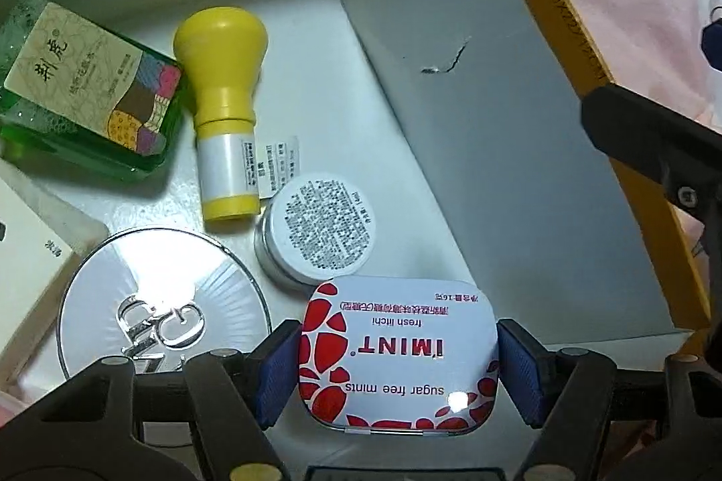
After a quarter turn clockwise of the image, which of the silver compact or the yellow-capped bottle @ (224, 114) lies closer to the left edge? the silver compact
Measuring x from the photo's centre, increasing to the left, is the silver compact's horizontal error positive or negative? positive
